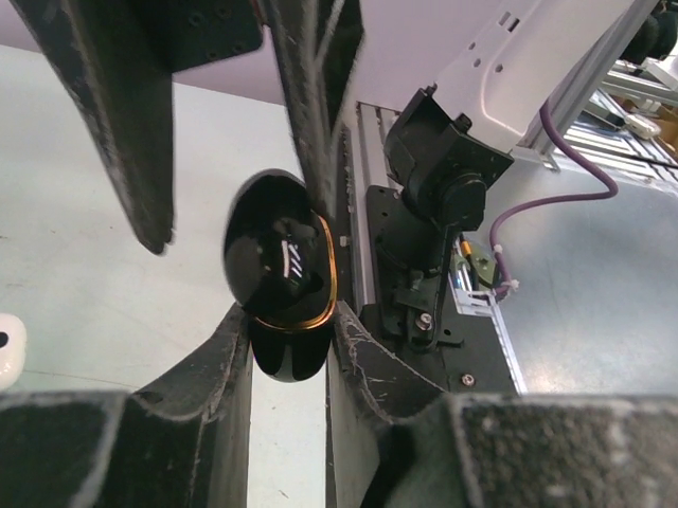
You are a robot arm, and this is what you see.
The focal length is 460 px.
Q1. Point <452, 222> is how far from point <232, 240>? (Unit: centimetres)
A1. Roughly 27.4cm.

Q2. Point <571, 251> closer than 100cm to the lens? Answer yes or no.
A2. Yes.

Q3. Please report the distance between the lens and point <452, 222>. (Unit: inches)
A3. Roughly 14.2in.

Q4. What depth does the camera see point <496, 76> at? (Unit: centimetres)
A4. Roughly 30.2cm.

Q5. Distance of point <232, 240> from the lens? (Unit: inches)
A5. Roughly 4.5in.

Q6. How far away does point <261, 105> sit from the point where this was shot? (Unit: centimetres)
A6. Roughly 59.2cm.

